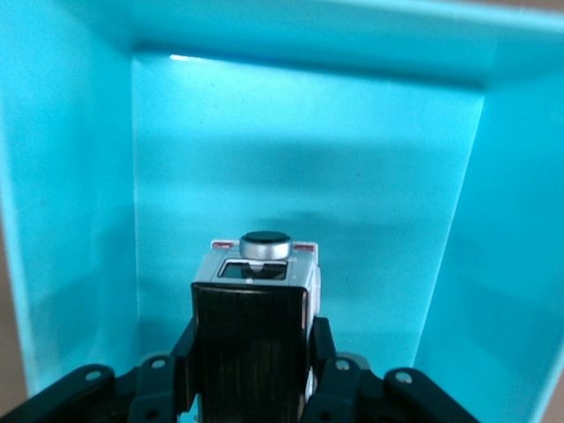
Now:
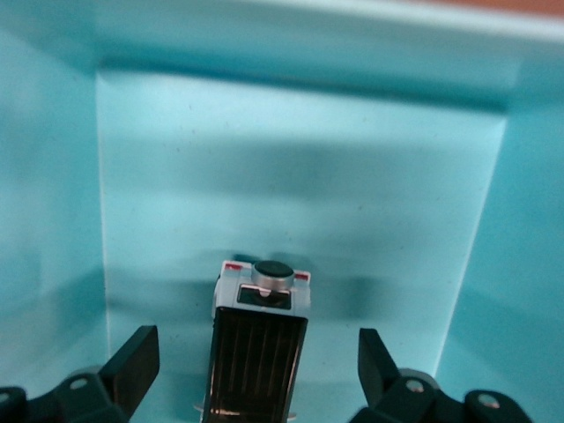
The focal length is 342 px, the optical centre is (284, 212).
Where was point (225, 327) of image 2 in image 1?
moved
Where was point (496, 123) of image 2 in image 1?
[475, 103]
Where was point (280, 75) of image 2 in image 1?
[290, 58]
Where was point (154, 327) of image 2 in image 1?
on the gripper
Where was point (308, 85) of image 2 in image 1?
[314, 67]
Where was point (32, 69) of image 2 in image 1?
[87, 49]
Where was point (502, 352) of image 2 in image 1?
[479, 298]
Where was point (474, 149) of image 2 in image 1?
[457, 125]
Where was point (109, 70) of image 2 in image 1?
[142, 52]
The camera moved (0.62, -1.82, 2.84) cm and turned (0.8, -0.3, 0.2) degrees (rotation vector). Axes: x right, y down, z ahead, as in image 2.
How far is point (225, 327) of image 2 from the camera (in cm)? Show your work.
In image 1: it moved, so can't triangulate
Depth ≈ 15.7 cm
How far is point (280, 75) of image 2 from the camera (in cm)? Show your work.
In image 1: (290, 58)
Lens distortion: small
Corrected for the turn = (290, 58) rotated by (-0.8, 0.3, -0.2) degrees = (291, 64)
Shift in x = 291 − 280 = 11 px
Pixels from centre = 291 − 284 = 7 px
Depth = (focal length × move right − pixels from centre × move ahead) ÷ shift = (342 × 0.62 − 7 × 2.84) ÷ 11 = (212.04 − 19.88) ÷ 11 = 192.16 ÷ 11 = 17.5 cm
